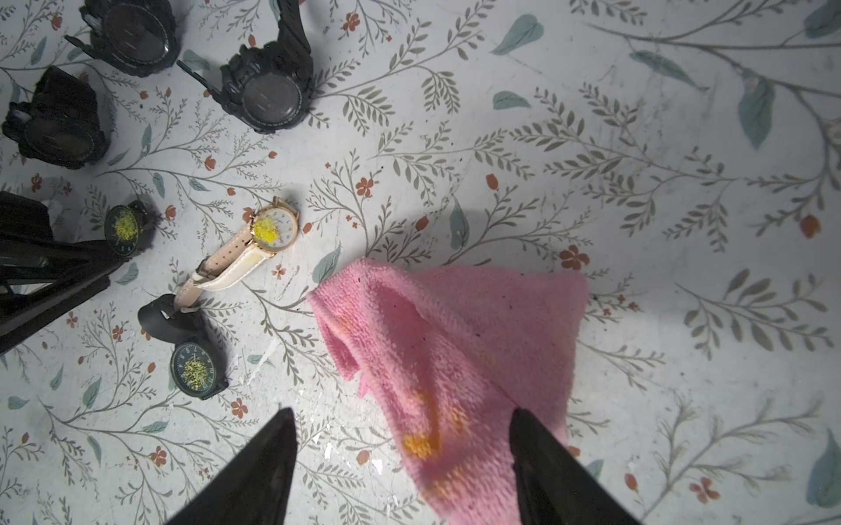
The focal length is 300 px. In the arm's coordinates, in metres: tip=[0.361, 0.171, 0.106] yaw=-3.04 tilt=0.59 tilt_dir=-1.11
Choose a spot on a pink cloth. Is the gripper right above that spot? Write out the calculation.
Pink cloth: pixel (433, 329)
Spot straight below the gripper: (426, 391)
Error right in the image ≈ 0.000 m
Error up in the image ≈ 0.023 m
Image right, in the arm's axes = (cos(yaw), sin(yaw)) = (cos(-3.04), sin(-3.04)) = (-0.995, -0.101)
Image up, in the arm's axes = (-sin(yaw), cos(yaw)) = (0.101, -0.995)
Move = error right · image right + error up · image up = 0.000 · (-0.995, -0.101) + 0.023 · (0.101, -0.995) = (0.002, -0.023) m
New position = tip + move = (0.361, 0.171) + (0.002, -0.023) = (0.363, 0.148) m
Length of the move = √(0.002² + (-0.023)²) = 0.023 m
Lined up (within 0.02 m)? 0.023 ≥ 0.02, so no
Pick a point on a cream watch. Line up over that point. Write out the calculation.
Cream watch: pixel (270, 234)
Spot straight below the gripper: (426, 391)
Error right in the image ≈ -0.116 m
Error up in the image ≈ 0.074 m
Image right, in the arm's axes = (cos(yaw), sin(yaw)) = (cos(-3.04), sin(-3.04)) = (-0.995, -0.101)
Image up, in the arm's axes = (-sin(yaw), cos(yaw)) = (0.101, -0.995)
Move = error right · image right + error up · image up = -0.116 · (-0.995, -0.101) + 0.074 · (0.101, -0.995) = (0.123, -0.062) m
New position = tip + move = (0.361, 0.171) + (0.123, -0.062) = (0.484, 0.109) m
Length of the move = √(0.123² + (-0.062)²) = 0.138 m
Already lined up (within 0.02 m)? 0.138 ≥ 0.02, so no
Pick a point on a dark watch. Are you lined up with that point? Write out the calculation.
Dark watch: pixel (264, 93)
Spot straight below the gripper: (426, 391)
Error right in the image ≈ -0.111 m
Error up in the image ≈ 0.157 m
Image right, in the arm's axes = (cos(yaw), sin(yaw)) = (cos(-3.04), sin(-3.04)) = (-0.995, -0.101)
Image up, in the arm's axes = (-sin(yaw), cos(yaw)) = (0.101, -0.995)
Move = error right · image right + error up · image up = -0.111 · (-0.995, -0.101) + 0.157 · (0.101, -0.995) = (0.126, -0.145) m
New position = tip + move = (0.361, 0.171) + (0.126, -0.145) = (0.487, 0.026) m
Length of the move = √(0.126² + (-0.145)²) = 0.192 m
Lined up (within 0.02 m)? 0.192 ≥ 0.02, so no
